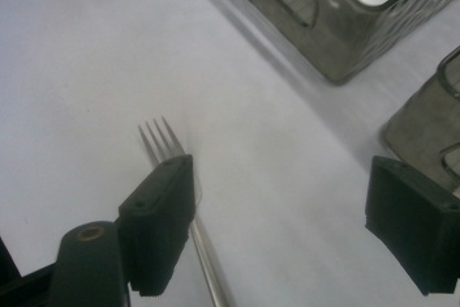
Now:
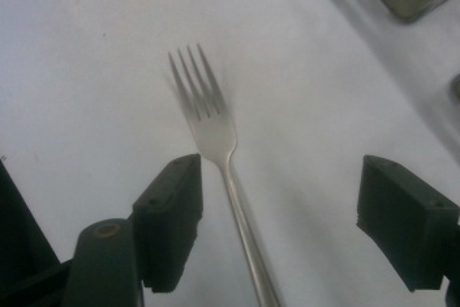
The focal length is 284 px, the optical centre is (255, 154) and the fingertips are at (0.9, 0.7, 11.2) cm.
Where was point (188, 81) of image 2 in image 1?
[155, 144]
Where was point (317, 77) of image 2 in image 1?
[268, 134]
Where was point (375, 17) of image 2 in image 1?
[313, 82]
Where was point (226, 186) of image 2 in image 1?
[192, 235]
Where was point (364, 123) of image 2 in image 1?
[310, 170]
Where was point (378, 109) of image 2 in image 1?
[321, 157]
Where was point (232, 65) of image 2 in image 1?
[195, 129]
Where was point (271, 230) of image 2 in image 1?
[235, 271]
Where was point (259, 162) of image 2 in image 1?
[222, 211]
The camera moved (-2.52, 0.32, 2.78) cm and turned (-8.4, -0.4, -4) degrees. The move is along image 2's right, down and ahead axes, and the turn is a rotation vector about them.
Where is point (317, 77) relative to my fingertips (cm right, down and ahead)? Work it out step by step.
In image 1: (268, 134)
Lens distortion: small
Corrected for the turn = (268, 134) rotated by (8.4, 0.4, 4) degrees = (273, 92)
Parallax in x = 273 − 317 = -44 px
Pixels from centre = 273 − 255 = 18 px
Depth = (focal length × move right − pixels from centre × move ahead) ÷ parallax = (284 × (-2.52) − 18 × 2.78) ÷ (-44) = (-715.68 − 50.04) ÷ (-44) = -765.72 ÷ (-44) = 17.4 cm
Right of the camera = (x − centre x) × depth ÷ focal length = (317 − 255) × 17.4 ÷ 284 = 3.8 cm
Down from the camera = (y − centre y) × depth ÷ focal length = (77 − 154) × 17.4 ÷ 284 = -4.7 cm
Offset = (right, down, depth) − fingertips = (3.8, -4.7, 17.4) − (0.9, 0.7, 11.2) = (2.9, -5.4, 6.2) cm
Is that point where the fingertips would close? no
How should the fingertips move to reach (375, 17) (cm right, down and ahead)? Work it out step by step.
In image 1: (313, 82)
Lens distortion: small
Corrected for the turn = (313, 82) rotated by (8.4, 0.4, 4) degrees = (325, 40)
Parallax in x = 325 − 375 = -50 px
Pixels from centre = 325 − 255 = 70 px
Depth = (focal length × move right − pixels from centre × move ahead) ÷ parallax = (284 × (-2.52) − 70 × 2.78) ÷ (-50) = (-715.68 − 194.6) ÷ (-50) = -910.28 ÷ (-50) = 18.2 cm
Right of the camera = (x − centre x) × depth ÷ focal length = (375 − 255) × 18.2 ÷ 284 = 7.7 cm
Down from the camera = (y − centre y) × depth ÷ focal length = (17 − 154) × 18.2 ÷ 284 = -8.8 cm
Offset = (right, down, depth) − fingertips = (7.7, -8.8, 18.2) − (0.9, 0.7, 11.2) = (6.8, -9.5, 7.0) cm
Is that point where the fingertips would close? no
